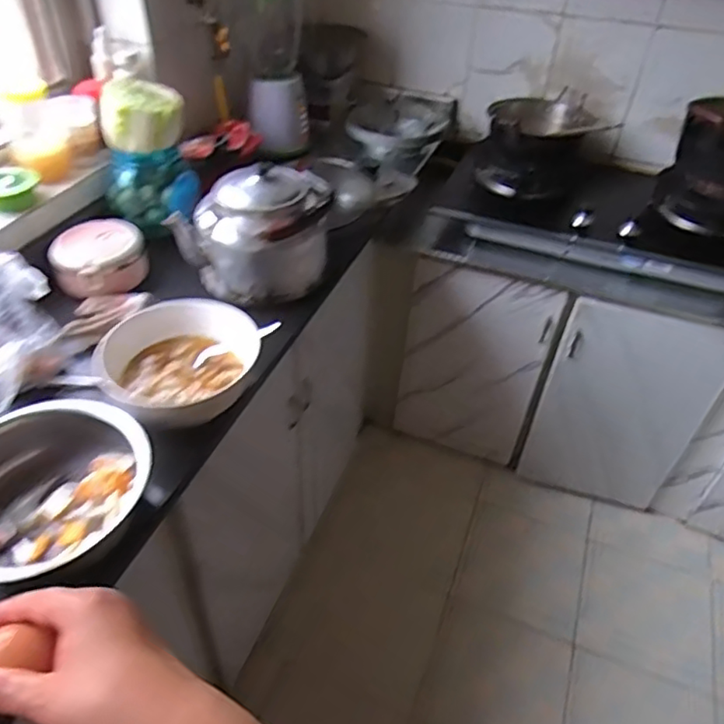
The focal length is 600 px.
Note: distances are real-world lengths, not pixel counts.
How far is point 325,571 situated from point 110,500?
34.51 inches

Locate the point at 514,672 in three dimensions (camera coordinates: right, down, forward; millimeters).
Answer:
(330, 674, 1315)

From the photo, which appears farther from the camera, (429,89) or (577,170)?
(429,89)

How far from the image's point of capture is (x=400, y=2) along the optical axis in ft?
4.96

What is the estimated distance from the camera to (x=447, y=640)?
1.37m

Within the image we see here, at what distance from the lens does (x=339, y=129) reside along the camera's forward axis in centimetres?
162.2

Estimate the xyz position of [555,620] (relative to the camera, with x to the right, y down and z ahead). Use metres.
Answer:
(0.448, 0.599, 1.409)

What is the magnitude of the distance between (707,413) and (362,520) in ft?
2.81

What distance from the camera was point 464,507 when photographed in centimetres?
165.8

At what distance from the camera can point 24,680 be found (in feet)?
0.99

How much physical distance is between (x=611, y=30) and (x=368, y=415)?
1.14 m

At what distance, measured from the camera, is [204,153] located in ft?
3.84

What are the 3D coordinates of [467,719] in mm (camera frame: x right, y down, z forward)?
(219, 743, 1252)

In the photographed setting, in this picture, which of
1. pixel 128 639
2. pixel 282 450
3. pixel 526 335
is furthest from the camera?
pixel 526 335

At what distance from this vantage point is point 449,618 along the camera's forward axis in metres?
1.41

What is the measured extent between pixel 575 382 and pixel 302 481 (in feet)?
2.25

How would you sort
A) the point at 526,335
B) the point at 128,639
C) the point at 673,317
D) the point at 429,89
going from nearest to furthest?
the point at 128,639 < the point at 673,317 < the point at 526,335 < the point at 429,89

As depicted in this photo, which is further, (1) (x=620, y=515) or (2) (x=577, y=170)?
(1) (x=620, y=515)

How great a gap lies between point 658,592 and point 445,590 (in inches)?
19.99

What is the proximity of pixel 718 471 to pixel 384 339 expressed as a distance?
2.882 feet

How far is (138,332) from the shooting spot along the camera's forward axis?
82.1 centimetres

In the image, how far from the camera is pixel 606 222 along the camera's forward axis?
1465 millimetres

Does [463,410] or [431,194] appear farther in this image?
[463,410]
